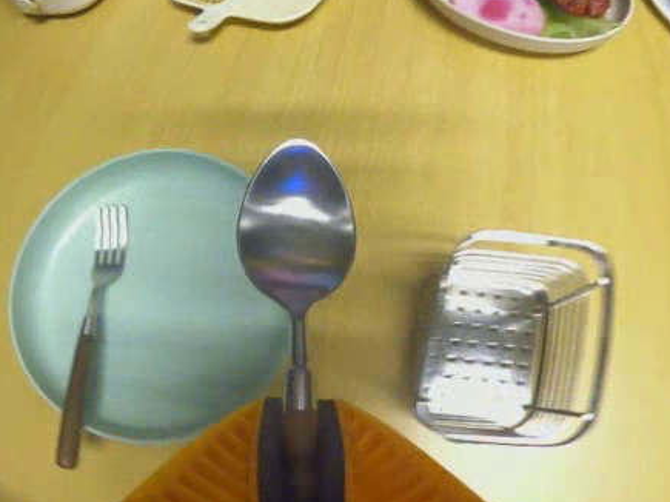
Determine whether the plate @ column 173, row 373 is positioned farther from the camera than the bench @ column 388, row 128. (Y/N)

N.

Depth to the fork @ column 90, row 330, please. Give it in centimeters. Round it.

29 cm.

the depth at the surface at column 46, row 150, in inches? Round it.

15 in.

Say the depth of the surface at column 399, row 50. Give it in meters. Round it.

0.36 m.

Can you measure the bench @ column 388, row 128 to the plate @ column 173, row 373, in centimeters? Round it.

23 cm.

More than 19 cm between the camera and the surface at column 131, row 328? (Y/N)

Y.

